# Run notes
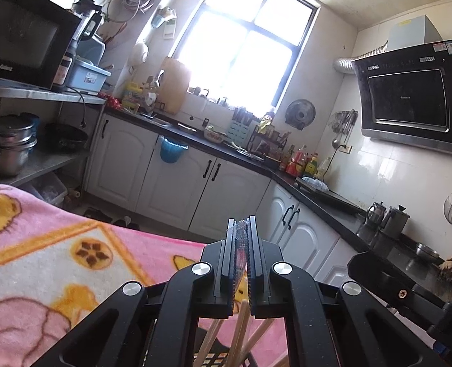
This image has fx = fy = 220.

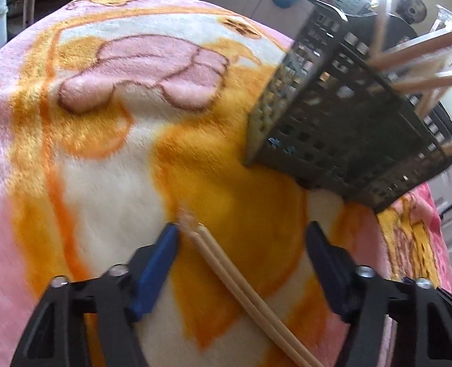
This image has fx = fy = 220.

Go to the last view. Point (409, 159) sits 0.14 m from the camera.
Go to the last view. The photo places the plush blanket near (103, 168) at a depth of 0.12 m.
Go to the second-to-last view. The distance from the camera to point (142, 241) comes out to 0.49 m.
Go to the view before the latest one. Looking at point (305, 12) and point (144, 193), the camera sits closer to point (144, 193).
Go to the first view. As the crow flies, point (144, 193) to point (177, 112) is 0.82 m.
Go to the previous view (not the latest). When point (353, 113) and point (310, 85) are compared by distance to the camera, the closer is point (353, 113).
